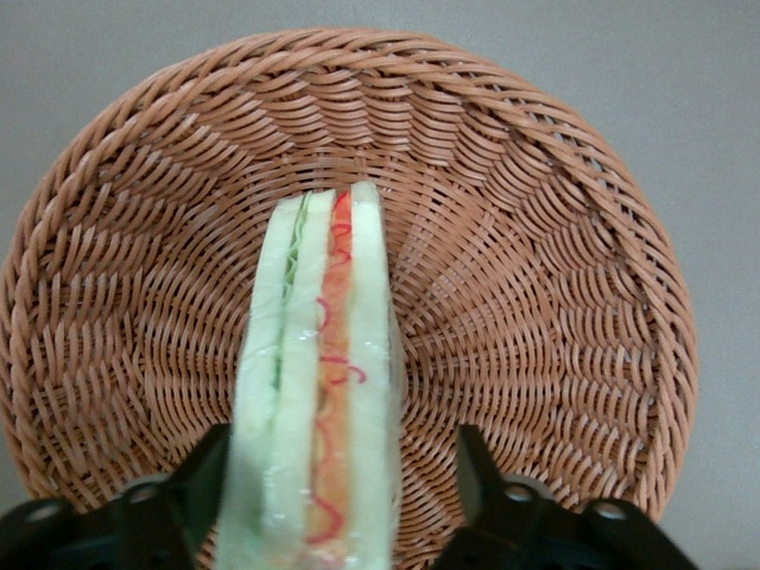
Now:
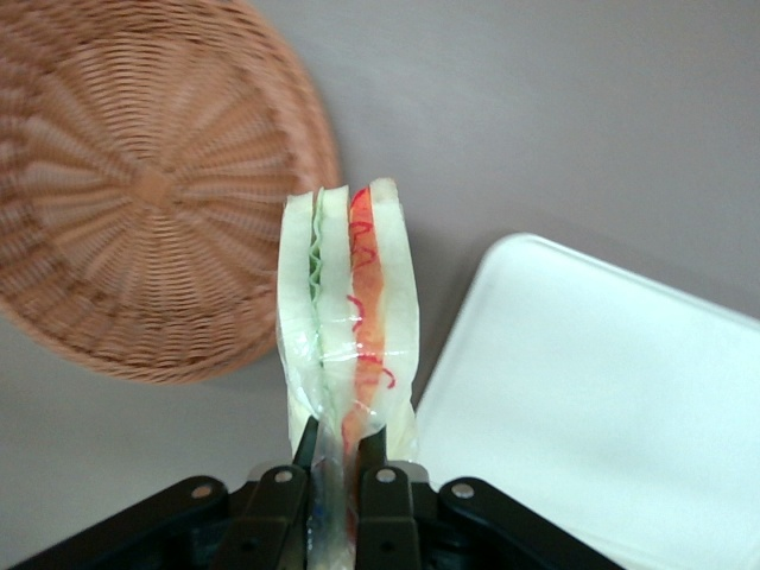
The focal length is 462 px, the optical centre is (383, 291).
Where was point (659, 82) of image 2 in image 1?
out of view
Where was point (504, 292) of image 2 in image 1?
out of view
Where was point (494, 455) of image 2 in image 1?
out of view
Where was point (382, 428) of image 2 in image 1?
moved
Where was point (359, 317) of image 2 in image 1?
moved
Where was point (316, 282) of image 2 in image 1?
moved
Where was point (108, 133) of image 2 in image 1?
hidden
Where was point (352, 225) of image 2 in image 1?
moved
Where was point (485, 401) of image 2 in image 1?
out of view
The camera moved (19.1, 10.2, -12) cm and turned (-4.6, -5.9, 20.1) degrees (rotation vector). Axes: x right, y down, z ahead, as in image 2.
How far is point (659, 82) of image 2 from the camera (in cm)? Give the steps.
Match in image 1: out of view, so can't triangulate
Depth: about 33.5 cm
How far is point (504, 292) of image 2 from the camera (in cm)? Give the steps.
Match in image 1: out of view, so can't triangulate
Depth: about 38.1 cm
